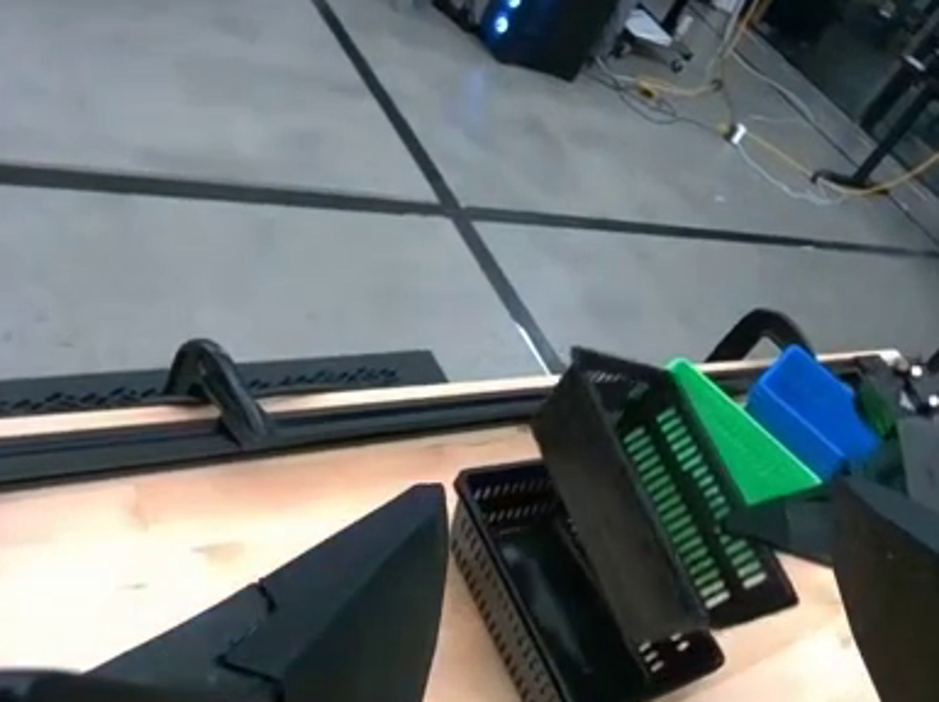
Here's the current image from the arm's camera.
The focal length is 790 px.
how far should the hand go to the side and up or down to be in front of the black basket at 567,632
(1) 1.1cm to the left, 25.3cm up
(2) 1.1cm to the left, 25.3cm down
2
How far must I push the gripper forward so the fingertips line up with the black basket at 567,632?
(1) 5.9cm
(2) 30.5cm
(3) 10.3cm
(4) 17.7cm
2
